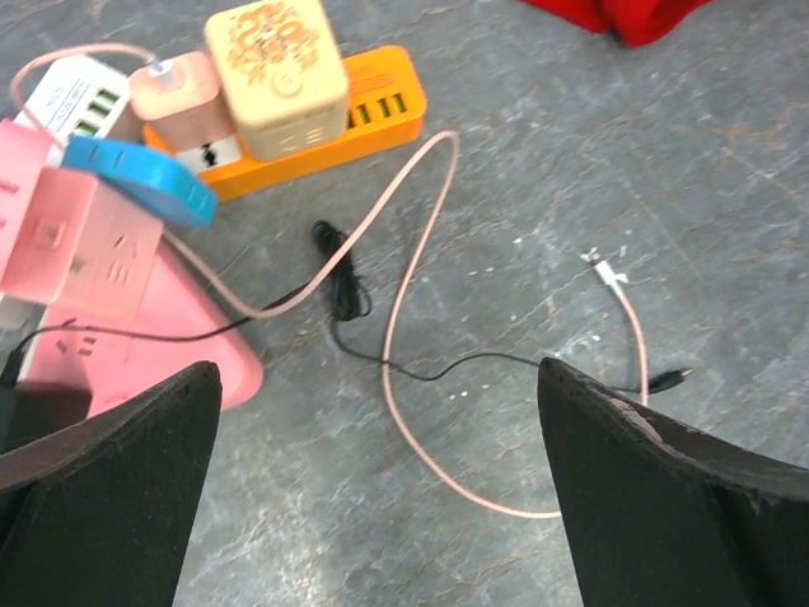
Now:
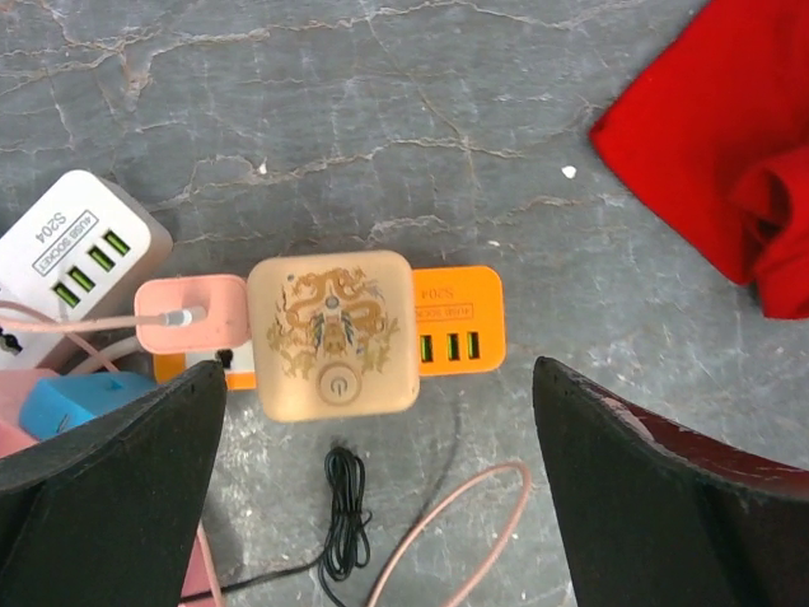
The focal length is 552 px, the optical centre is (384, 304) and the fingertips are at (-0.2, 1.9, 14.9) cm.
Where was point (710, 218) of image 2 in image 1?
out of view
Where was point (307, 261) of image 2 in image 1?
[243, 7]
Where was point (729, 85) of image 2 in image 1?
out of view
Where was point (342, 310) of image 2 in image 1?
[276, 31]
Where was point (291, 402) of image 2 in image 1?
[256, 104]
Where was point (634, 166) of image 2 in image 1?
out of view
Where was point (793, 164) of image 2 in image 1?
out of view
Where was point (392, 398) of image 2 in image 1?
[327, 85]
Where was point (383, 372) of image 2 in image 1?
[316, 67]
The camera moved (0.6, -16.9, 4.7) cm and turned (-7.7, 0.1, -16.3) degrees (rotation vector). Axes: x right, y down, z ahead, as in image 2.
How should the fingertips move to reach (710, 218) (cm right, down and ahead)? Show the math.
In image 1: out of view, so can't triangulate
Estimated depth ≈ 28.5 cm
Right of the camera ≈ 17.0 cm
Down from the camera ≈ -4.5 cm
From the fingertips = (right, down, depth) − fingertips = (17.0, -4.5, 28.5) − (-0.2, 1.9, 14.9) = (17.2, -6.4, 13.6) cm
Would closing now pinch that exact spot? no
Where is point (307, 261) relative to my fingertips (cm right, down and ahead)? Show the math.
In image 1: (243, 7)
Lens distortion: small
Without the rotation = (243, 7) rotated by (7.7, -0.1, 16.3) degrees = (337, -128)
Disparity in y = -128 − 261 = -389 px
Pixels from centre = -128 − 304 = -432 px
Depth = (focal length × move down − pixels from centre × move ahead) ÷ disparity = (552 × (-16.9) − (-432) × 4.7) ÷ (-389) = (-9328.8 − (-2030.4)) ÷ (-389) = -7298.4 ÷ (-389) = 18.8 cm
Right of the camera = (x − centre x) × depth ÷ focal length = (307 − 384) × 18.8 ÷ 552 = -2.6 cm
Down from the camera = (y − centre y) × depth ÷ focal length = (261 − 304) × 18.8 ÷ 552 = -1.5 cm
From the fingertips = (right, down, depth) − fingertips = (-2.6, -1.5, 18.8) − (-0.2, 1.9, 14.9) = (-2.4, -3.4, 3.9) cm
Would closing now pinch that exact spot? no
